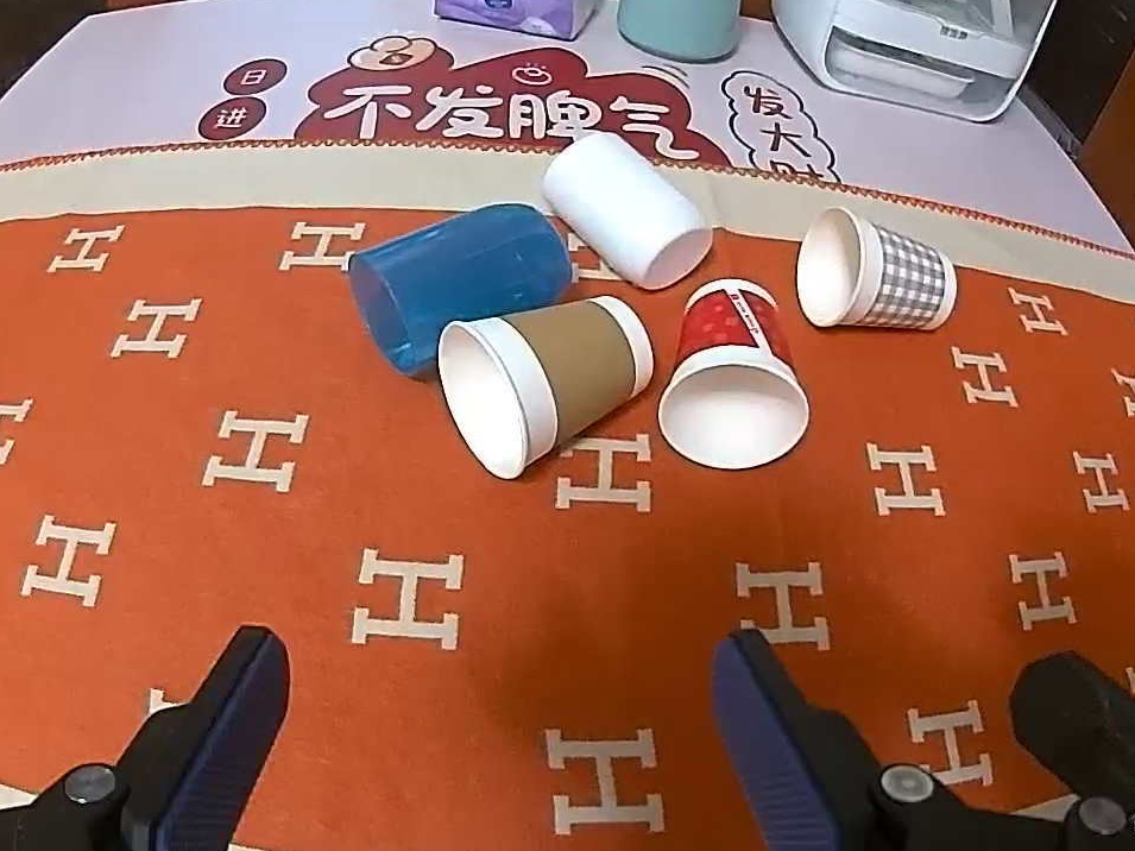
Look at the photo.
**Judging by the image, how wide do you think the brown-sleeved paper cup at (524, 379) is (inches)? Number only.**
2.5

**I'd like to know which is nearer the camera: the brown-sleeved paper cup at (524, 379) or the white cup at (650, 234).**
brown-sleeved paper cup

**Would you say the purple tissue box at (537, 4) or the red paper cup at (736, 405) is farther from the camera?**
purple tissue box

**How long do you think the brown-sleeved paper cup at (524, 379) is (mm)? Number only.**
102

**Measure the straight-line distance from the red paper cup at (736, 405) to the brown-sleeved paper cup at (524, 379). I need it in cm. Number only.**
11.0

